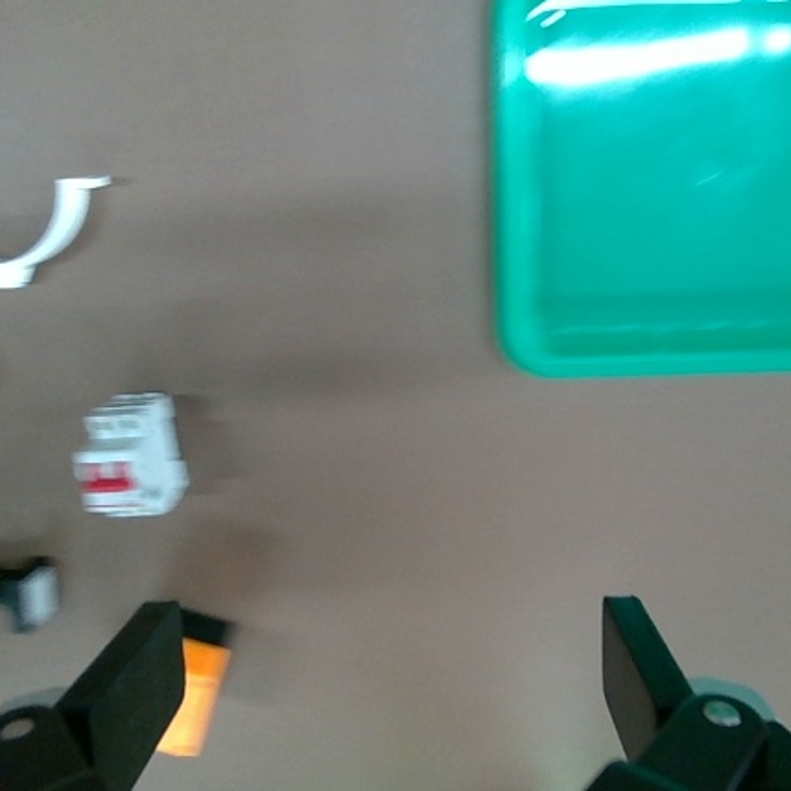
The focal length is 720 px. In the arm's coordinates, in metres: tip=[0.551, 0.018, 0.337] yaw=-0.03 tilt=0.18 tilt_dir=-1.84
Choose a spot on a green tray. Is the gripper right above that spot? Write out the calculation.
Green tray: pixel (760, 131)
Where the gripper would land: (439, 296)
Error right in the picture ≈ 0.207 m
Error up in the picture ≈ 0.107 m
Picture right, in the arm's axes = (cos(yaw), sin(yaw)) = (cos(-0.03), sin(-0.03)) = (1.000, -0.030)
Picture up, in the arm's axes = (-sin(yaw), cos(yaw)) = (0.030, 1.000)
Move = error right * picture right + error up * picture up = 0.207 * (1.000, -0.030) + 0.107 * (0.030, 1.000) = (0.210, 0.101) m
Goal = tip + move = (0.551, 0.018) + (0.210, 0.101) = (0.761, 0.119) m
Length of the move = sqrt(0.210^2 + 0.101^2) = 0.233 m
Lined up (within 0.02 m)? 0.233 >= 0.02, so no
